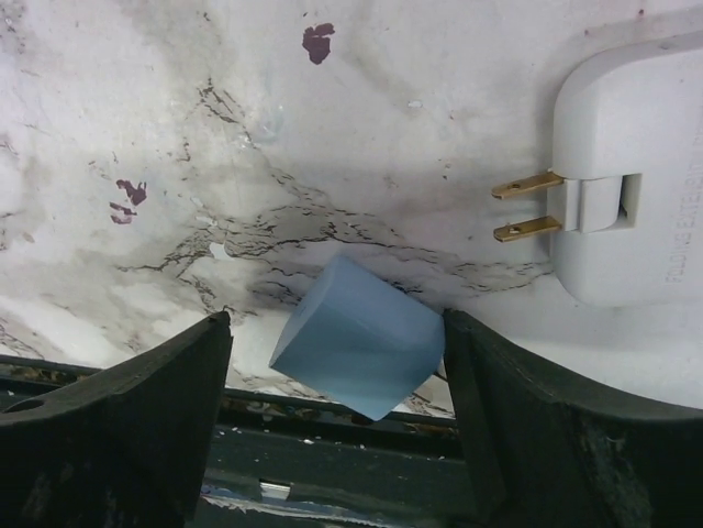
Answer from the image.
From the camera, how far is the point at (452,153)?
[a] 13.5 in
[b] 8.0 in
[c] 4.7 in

[c] 4.7 in

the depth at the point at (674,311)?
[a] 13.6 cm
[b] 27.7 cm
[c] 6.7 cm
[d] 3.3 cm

[a] 13.6 cm

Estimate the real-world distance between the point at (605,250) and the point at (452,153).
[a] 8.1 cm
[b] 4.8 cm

[b] 4.8 cm

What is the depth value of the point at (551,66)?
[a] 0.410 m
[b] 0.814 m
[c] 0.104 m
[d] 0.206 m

[c] 0.104 m

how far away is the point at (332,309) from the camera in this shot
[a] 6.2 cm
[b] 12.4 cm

[b] 12.4 cm

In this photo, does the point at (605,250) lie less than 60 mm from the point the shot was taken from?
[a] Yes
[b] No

[b] No

